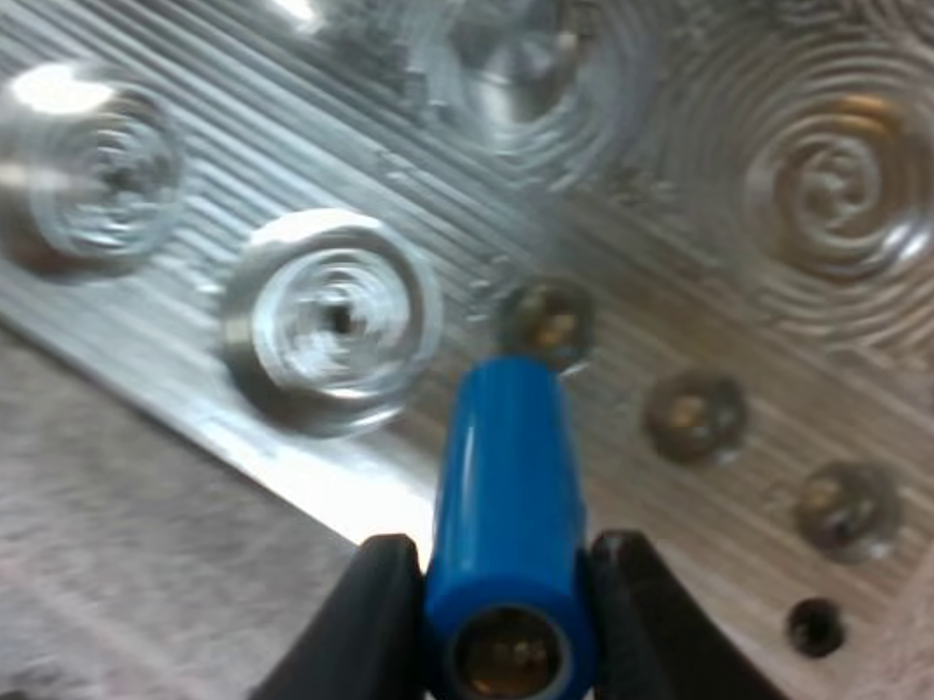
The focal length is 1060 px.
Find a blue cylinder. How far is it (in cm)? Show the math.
Location: (509, 536)
Edges: (436, 532), (585, 532)
Apparent size = 585 - 436 = 149 px
Physical size ~ 1.6 cm
Distance from the camera = focal length * physical size / apparent size = 1060 * 1.6 / 149 = 11.4 cm
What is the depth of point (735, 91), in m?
0.181
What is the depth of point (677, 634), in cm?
8.9
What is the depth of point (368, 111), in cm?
18.4
